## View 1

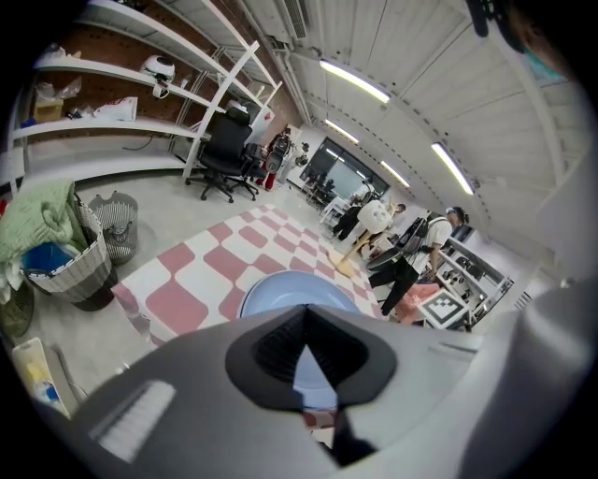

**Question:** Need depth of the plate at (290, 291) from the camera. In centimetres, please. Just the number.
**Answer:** 29.2

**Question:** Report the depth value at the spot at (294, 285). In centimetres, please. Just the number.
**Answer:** 30.0

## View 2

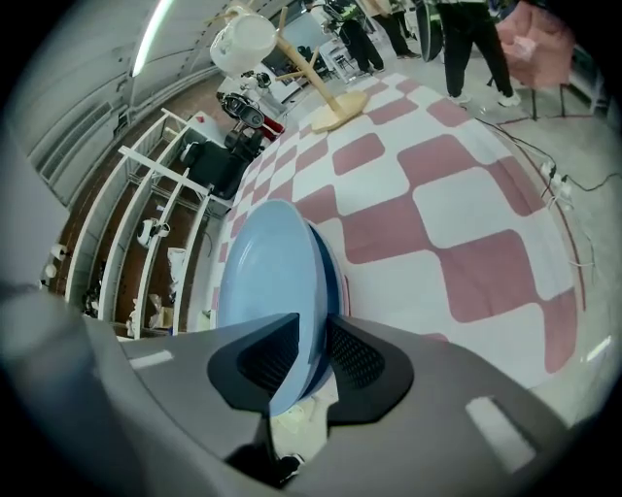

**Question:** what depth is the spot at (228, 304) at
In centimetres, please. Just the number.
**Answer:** 19.8

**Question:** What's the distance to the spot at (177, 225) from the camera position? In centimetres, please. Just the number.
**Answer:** 178.5

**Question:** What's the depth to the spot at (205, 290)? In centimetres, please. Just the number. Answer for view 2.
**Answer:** 180.6

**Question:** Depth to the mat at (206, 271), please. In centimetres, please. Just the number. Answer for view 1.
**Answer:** 22.8

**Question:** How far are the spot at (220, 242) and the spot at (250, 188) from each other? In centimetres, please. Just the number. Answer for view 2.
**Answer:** 187.7

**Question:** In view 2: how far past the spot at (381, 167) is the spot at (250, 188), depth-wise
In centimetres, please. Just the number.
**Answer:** 26.7

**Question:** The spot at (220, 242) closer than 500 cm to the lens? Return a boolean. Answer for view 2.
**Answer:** True

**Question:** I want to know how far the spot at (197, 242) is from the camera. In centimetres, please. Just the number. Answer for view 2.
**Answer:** 201.2

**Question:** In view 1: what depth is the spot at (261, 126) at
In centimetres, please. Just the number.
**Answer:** 222.7

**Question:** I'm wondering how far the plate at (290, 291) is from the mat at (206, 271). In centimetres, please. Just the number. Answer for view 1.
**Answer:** 17.2

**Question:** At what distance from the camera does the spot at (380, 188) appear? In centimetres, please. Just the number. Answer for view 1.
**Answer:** 480.9

